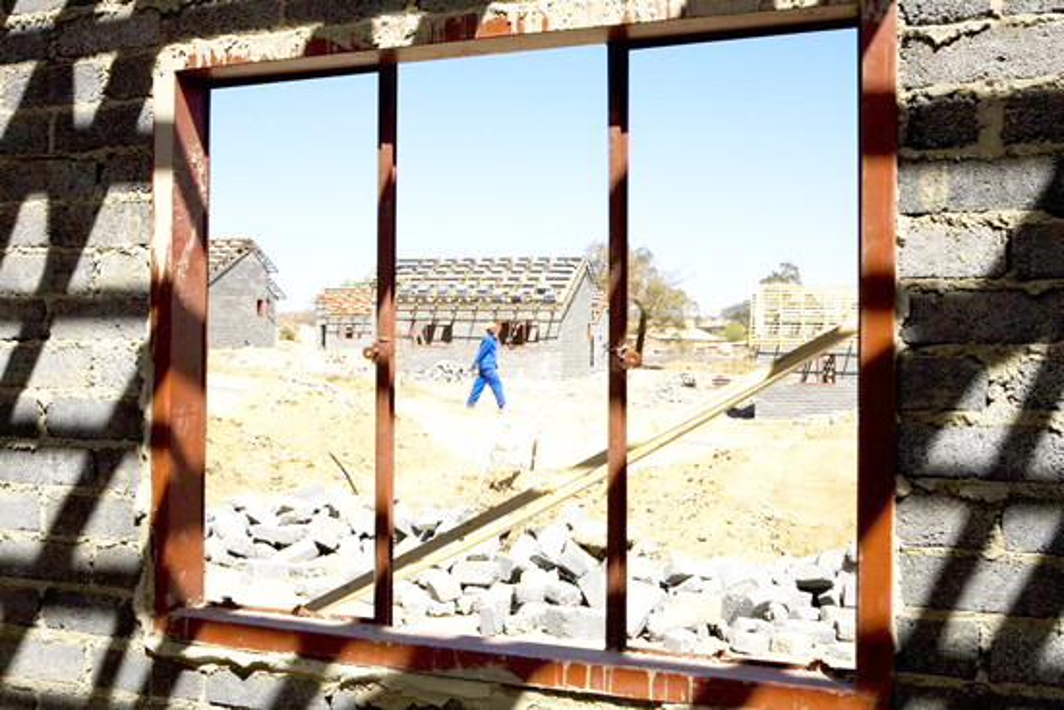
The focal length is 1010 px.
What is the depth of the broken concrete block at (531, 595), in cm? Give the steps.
Opposite edges: (513, 595), (545, 592)
Physical size ≈ 22.0 cm
Size in pixels = √((545 - 513)² + (595 - 592)²) = 32 px
Distance from the camera = focal length × physical size / size in pixels = 1010 × 22.0 / 32 = 694.4 cm
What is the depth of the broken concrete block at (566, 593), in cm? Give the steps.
Opposite edges: (544, 594), (582, 597)
Physical size ≈ 26.6 cm
Size in pixels = √((582 - 544)² + (597 - 594)²) = 38 px
Distance from the camera = focal length × physical size / size in pixels = 1010 × 26.6 / 38 = 707.0 cm
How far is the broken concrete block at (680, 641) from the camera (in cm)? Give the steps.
Opposite edges: (662, 641), (698, 641)
Physical size ≈ 21.9 cm
Size in pixels = 698 - 662 = 36 px
Distance from the camera = focal length × physical size / size in pixels = 1010 × 21.9 / 36 = 614.4 cm
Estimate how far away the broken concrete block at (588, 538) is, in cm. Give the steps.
Opposite edges: (570, 533), (606, 533)
Physical size ≈ 29.7 cm
Size in pixels = 606 - 570 = 36 px
Distance from the camera = focal length × physical size / size in pixels = 1010 × 29.7 / 36 = 833.2 cm
